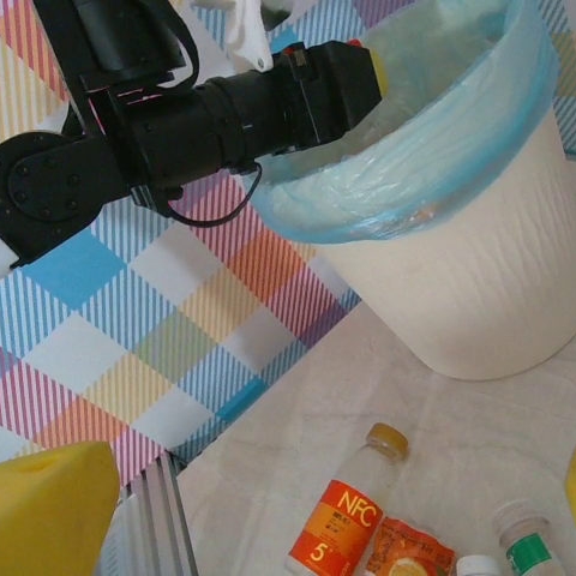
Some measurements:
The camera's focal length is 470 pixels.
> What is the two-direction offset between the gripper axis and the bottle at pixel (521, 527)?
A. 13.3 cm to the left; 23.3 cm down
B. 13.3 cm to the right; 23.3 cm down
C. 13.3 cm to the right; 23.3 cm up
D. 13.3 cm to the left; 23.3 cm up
B. 13.3 cm to the right; 23.3 cm down
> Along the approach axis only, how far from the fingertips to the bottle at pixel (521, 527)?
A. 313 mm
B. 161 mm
B. 161 mm
